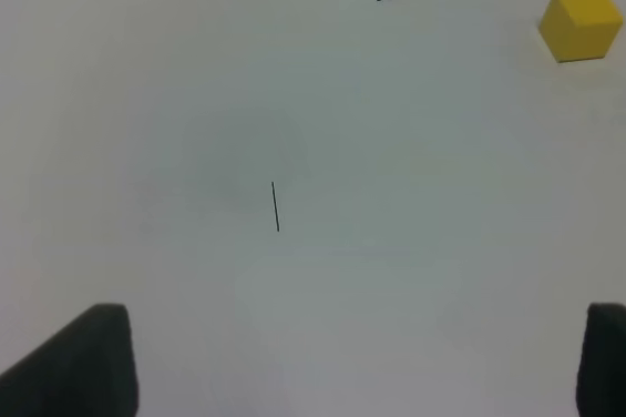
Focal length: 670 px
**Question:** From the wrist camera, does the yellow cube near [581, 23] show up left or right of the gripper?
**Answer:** right

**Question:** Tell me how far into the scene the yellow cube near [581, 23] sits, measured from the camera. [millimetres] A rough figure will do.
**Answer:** 482

